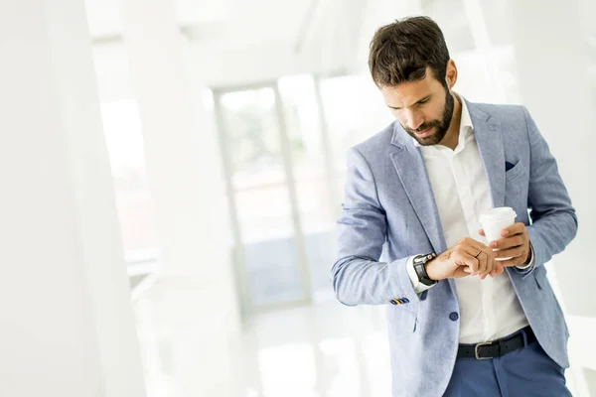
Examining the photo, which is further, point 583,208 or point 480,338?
point 583,208

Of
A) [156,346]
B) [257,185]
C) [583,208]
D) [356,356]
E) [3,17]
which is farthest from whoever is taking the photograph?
[257,185]

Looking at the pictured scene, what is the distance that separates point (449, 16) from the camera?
2795 millimetres

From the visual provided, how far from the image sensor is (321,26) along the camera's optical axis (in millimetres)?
6367

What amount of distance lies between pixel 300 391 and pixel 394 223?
334 cm

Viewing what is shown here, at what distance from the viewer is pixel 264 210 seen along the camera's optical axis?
775 cm

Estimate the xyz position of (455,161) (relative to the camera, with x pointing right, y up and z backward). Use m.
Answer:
(0.42, 0.10, -1.53)

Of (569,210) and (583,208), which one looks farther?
(583,208)

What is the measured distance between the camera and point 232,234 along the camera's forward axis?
7.70m

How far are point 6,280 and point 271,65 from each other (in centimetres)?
642

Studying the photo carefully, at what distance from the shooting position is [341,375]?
466 centimetres

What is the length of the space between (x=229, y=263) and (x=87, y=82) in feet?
16.6

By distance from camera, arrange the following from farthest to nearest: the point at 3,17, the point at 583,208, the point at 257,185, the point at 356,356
the point at 257,185, the point at 356,356, the point at 583,208, the point at 3,17

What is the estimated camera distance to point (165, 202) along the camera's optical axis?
15.0 feet

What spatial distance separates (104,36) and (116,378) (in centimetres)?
516

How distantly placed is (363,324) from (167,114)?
309 centimetres

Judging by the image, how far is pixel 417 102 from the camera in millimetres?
1441

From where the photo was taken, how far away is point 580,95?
90.7 inches

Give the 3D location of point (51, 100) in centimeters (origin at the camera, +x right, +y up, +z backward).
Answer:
(-65, 26, -151)

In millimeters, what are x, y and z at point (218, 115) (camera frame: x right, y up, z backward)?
(-1064, 1104, -7645)

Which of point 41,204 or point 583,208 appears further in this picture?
point 583,208

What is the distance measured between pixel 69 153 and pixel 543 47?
74.5 inches

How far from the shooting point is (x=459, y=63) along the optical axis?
277 centimetres
